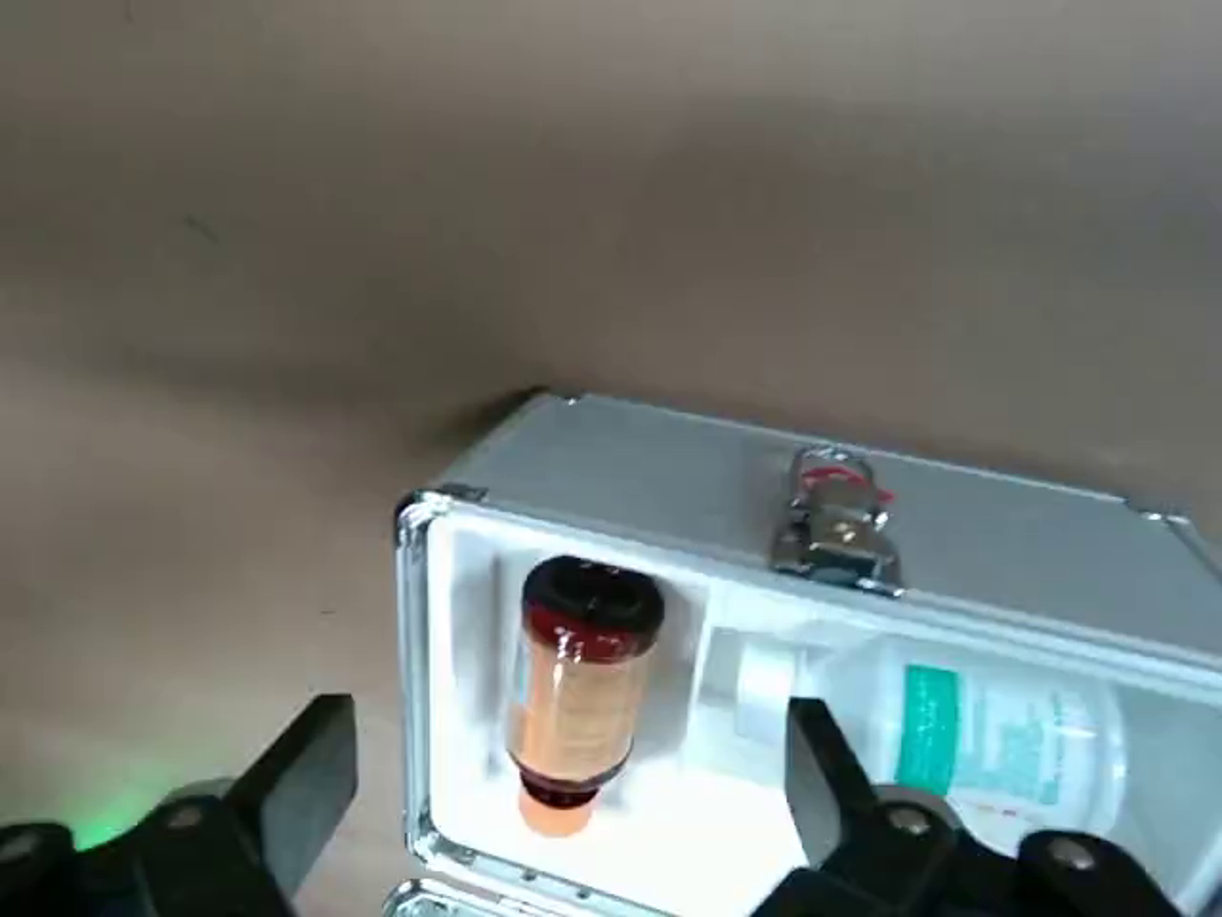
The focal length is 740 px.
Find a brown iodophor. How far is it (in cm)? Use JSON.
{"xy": [577, 698], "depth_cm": 22.1}
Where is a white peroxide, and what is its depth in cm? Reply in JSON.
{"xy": [984, 734], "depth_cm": 19.3}
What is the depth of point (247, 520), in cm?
39.6
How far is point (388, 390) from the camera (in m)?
0.341
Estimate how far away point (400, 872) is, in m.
0.481
